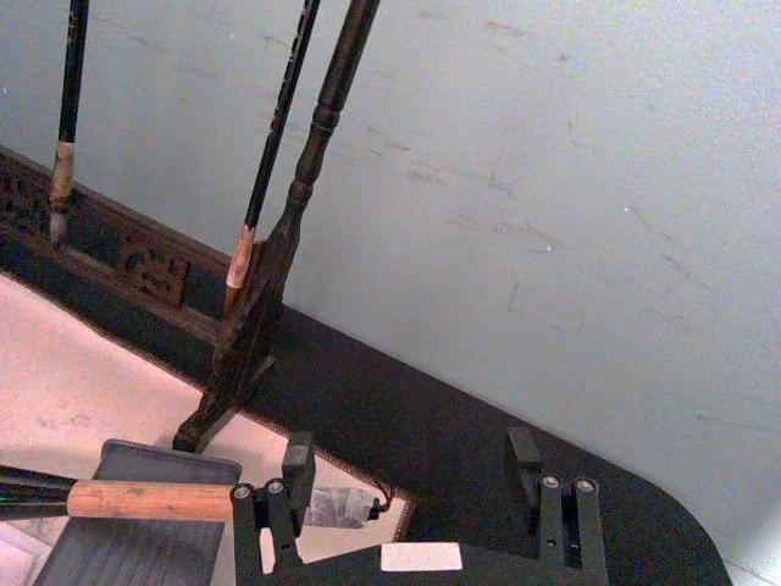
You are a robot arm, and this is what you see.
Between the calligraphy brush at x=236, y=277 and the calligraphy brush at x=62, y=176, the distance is 4.7 inches.
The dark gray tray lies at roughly 7.1 inches from the camera.
